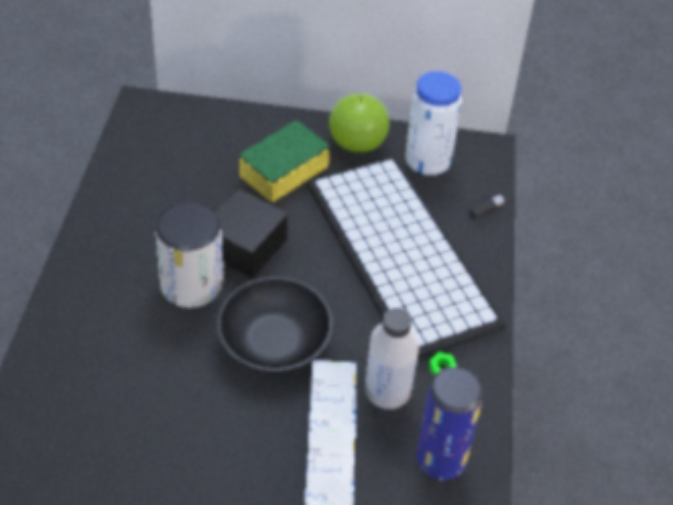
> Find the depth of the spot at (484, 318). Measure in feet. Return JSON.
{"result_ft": 4.2}
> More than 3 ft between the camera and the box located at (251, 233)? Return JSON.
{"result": true}
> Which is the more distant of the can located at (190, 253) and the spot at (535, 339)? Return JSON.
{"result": "spot at (535, 339)"}
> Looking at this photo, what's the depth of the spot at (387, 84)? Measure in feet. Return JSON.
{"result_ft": 5.7}
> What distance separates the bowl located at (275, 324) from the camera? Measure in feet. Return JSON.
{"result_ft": 4.2}
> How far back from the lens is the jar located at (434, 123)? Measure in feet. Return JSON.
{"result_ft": 4.5}
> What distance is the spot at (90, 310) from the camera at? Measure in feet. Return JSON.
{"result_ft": 4.2}
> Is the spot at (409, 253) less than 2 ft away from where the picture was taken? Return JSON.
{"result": false}
